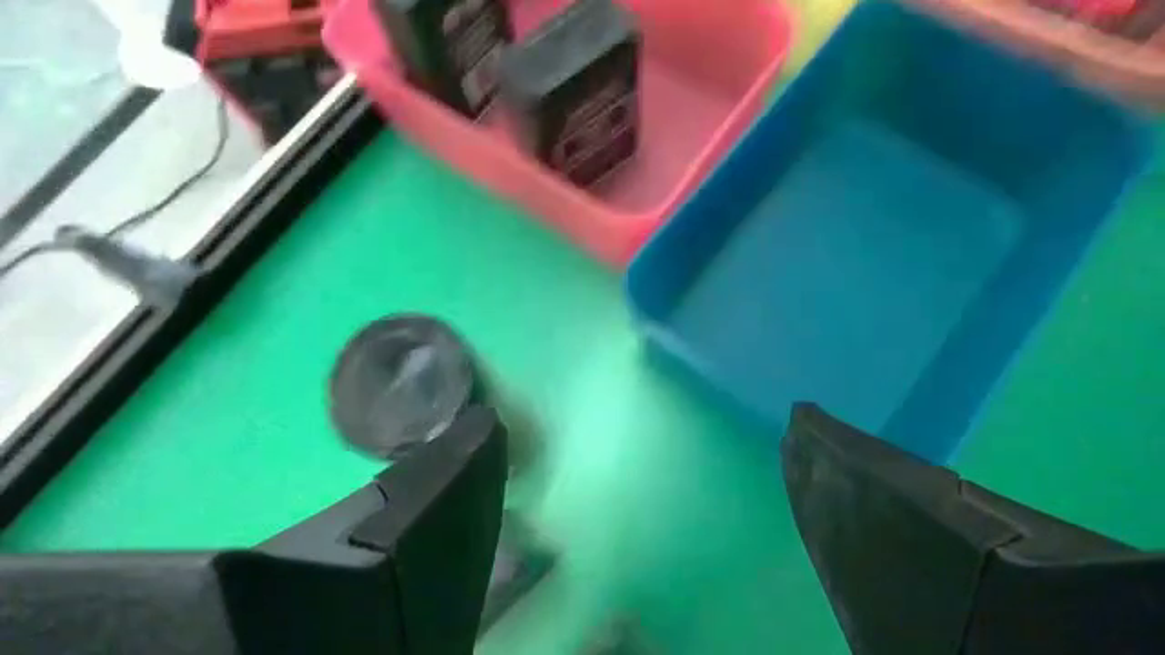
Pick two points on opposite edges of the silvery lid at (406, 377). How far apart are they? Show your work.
Actual size ≈ 4.5 cm
Edges: (334, 426), (463, 340)
Size in the image = √((463 − 334)² + (426 − 340)²) = 155 px
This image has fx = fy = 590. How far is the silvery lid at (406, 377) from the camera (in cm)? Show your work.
Depth = focal length × actual size / size in the image = 590 × 4.5 / 155 = 17.1 cm
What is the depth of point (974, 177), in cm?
29.2
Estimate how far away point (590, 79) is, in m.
0.237
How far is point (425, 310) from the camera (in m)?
0.306
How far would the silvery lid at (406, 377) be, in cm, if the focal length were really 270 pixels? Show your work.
Depth = focal length × actual size / size in the image = 270 × 4.5 / 155 = 7.8 cm
